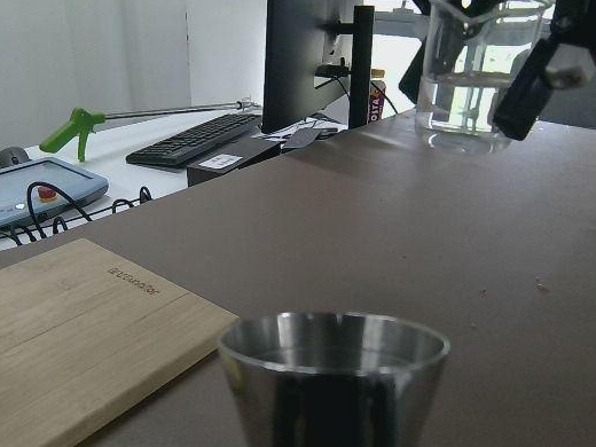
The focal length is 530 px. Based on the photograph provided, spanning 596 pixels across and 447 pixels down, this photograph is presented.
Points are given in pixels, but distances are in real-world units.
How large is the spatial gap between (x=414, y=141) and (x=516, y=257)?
0.47 m

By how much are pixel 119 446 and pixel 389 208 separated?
489mm

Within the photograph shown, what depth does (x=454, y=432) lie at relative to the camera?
1.221ft

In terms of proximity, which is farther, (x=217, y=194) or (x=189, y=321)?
(x=217, y=194)

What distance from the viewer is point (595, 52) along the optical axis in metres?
0.22

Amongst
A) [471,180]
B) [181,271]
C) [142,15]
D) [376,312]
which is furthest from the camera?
[142,15]

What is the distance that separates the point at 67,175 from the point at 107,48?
5.355ft

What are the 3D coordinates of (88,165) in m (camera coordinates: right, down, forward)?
(-0.461, -0.128, 1.164)

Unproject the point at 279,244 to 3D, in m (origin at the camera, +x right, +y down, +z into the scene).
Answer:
(-0.022, 0.025, 0.625)

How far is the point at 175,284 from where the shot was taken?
506 mm

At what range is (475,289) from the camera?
0.55 m

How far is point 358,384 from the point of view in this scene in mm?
131

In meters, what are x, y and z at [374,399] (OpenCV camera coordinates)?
(0.019, 0.044, 0.133)

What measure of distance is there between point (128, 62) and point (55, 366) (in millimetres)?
2374

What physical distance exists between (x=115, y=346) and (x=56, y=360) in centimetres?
4.4

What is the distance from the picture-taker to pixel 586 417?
1.280ft

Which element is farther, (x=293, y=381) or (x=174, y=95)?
(x=174, y=95)

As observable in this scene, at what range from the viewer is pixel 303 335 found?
0.618ft

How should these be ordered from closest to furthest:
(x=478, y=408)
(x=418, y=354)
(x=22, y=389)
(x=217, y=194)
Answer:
(x=418, y=354)
(x=22, y=389)
(x=478, y=408)
(x=217, y=194)

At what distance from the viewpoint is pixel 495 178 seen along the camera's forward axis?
86.3 centimetres

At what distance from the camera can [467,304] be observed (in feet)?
1.72

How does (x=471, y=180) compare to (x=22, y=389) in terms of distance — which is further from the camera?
(x=471, y=180)

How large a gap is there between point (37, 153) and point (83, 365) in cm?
91.2
